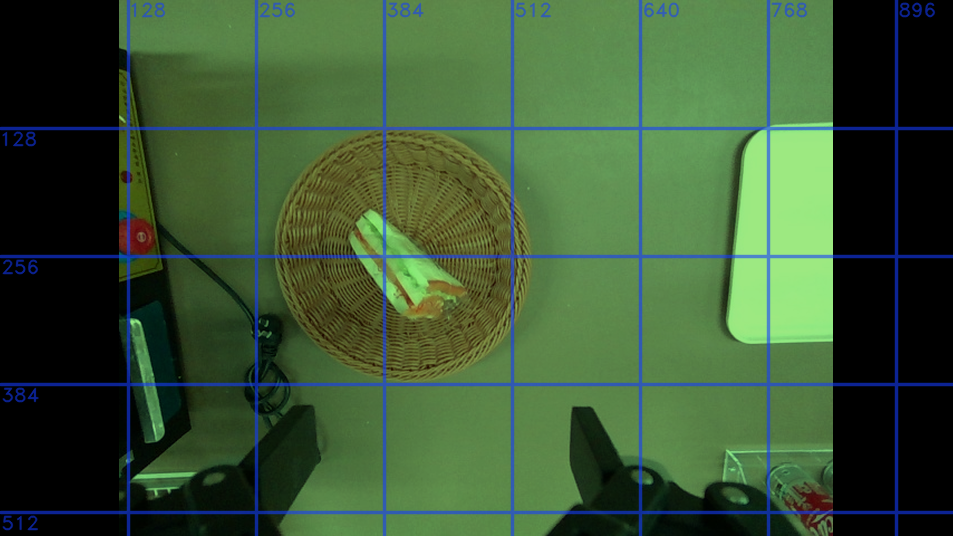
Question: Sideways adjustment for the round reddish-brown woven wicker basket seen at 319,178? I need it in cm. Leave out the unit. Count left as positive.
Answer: +16.4

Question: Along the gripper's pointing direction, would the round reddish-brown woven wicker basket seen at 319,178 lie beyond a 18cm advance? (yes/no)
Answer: Yes.

